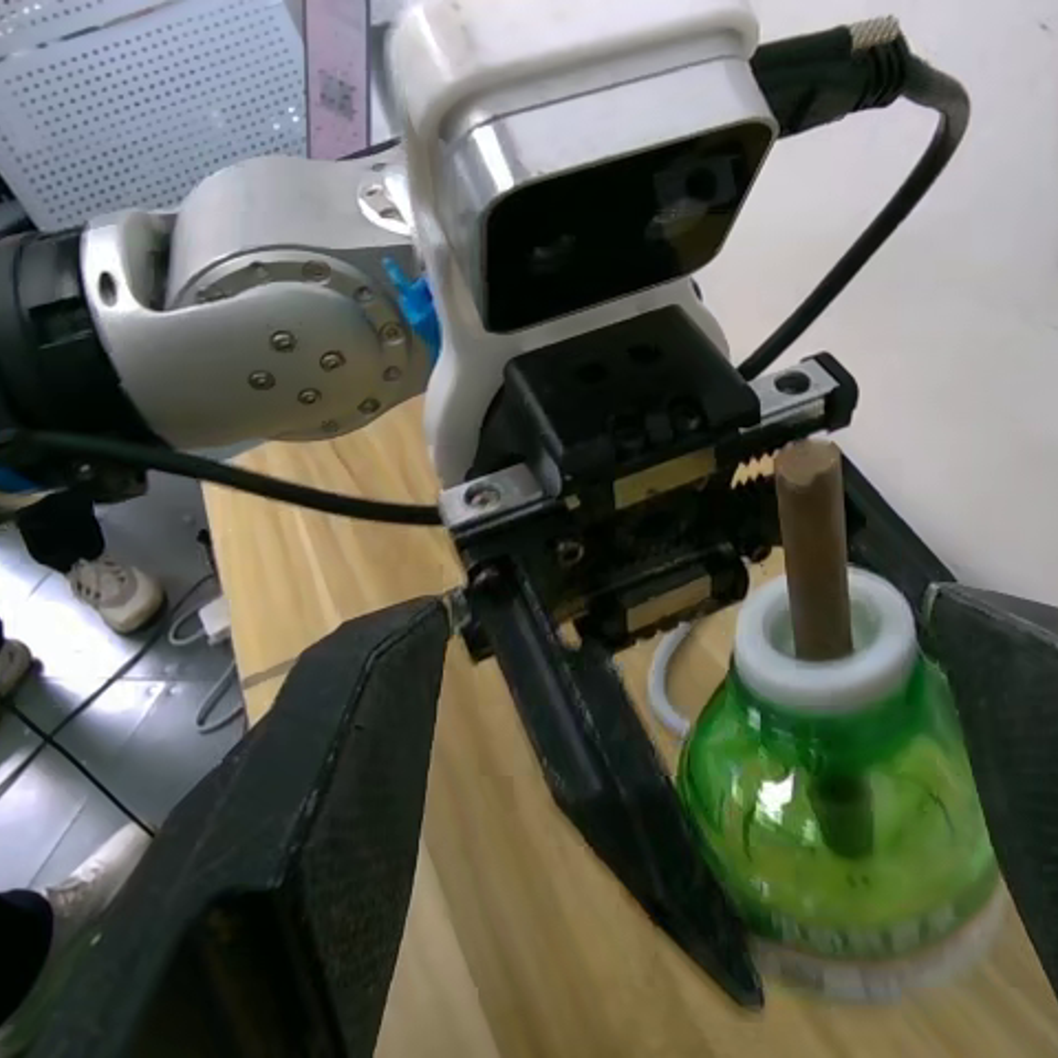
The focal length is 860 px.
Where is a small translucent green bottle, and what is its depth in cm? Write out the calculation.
Location: (827, 792)
Opposite edges: (771, 581), (883, 998)
Size in pixels = √((883 - 771)² + (998 - 581)²) = 432 px
True size ≈ 5.4 cm
Distance = focal length × true size / size in pixels = 860 × 5.4 / 432 = 10.8 cm
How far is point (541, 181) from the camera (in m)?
0.106
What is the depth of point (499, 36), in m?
0.104
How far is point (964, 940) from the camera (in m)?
0.105
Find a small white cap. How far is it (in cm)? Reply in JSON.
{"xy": [856, 682], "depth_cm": 10.1}
